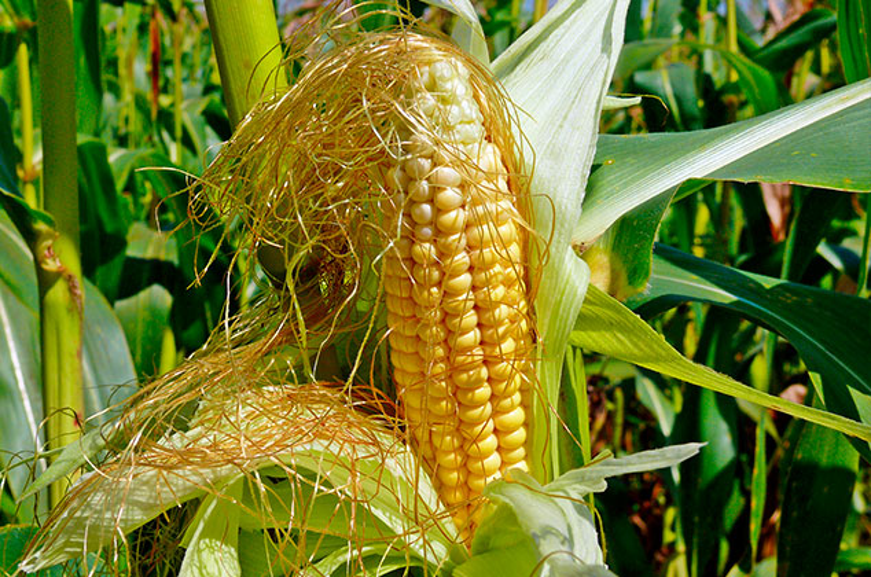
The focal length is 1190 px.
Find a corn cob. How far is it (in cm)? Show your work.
Location: (459, 289)
Endpoints: (438, 50), (471, 519)
Span in pixels = √((471 − 438)² + (519 − 50)²) = 470 px
Physical span ≈ 16.5 cm
Distance from the camera = focal length × physical span / span in pixels = 1190 × 16.5 / 470 = 41.8 cm
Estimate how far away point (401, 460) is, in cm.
42.9
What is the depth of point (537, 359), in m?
0.42
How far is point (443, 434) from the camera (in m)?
0.42
